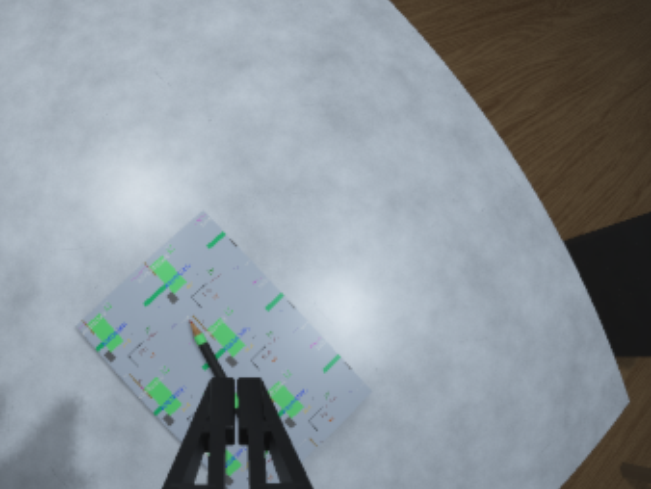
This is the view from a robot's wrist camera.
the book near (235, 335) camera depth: 34.8 cm
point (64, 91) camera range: 36.8 cm
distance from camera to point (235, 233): 37.9 cm
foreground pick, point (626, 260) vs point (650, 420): Point (626, 260)
